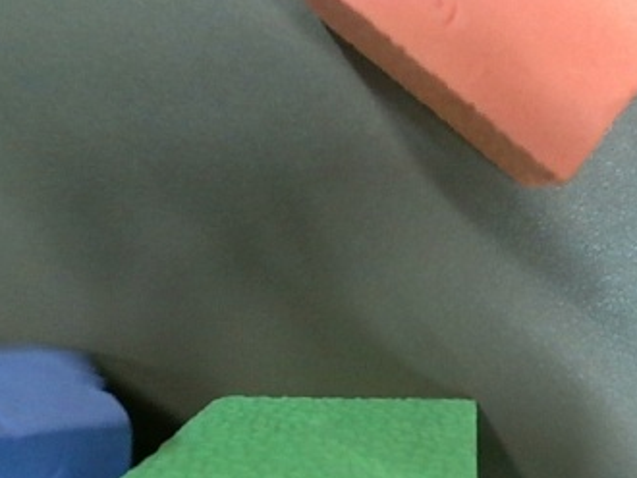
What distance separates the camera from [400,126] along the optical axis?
0.161m

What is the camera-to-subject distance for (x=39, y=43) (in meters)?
0.176

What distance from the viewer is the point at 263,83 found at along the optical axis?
166 mm

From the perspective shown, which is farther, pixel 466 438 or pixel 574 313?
pixel 574 313

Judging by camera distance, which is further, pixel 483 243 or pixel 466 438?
pixel 483 243

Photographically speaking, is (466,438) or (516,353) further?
(516,353)

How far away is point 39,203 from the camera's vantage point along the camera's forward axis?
179 millimetres

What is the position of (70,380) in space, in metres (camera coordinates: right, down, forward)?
(-0.052, 0.030, 0.162)

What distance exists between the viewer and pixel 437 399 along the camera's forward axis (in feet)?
0.536

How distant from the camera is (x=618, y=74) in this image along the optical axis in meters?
0.097

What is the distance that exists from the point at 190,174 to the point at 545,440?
9.9cm

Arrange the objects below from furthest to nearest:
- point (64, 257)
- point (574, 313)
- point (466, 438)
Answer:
point (64, 257) → point (574, 313) → point (466, 438)

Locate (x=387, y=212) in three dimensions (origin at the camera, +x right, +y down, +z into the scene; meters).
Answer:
(0.015, -0.006, 0.163)

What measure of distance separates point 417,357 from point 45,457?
77mm

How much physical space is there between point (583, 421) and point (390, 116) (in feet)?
0.259

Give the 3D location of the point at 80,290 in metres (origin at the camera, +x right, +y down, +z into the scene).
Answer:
(-0.054, 0.012, 0.178)

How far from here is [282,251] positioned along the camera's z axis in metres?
0.168

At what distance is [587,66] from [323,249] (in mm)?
81

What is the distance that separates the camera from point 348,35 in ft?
0.481

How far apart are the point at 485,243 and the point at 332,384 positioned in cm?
4.7

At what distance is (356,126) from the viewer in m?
0.163

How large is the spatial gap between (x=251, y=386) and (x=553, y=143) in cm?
9.7

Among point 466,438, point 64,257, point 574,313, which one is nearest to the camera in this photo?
point 466,438
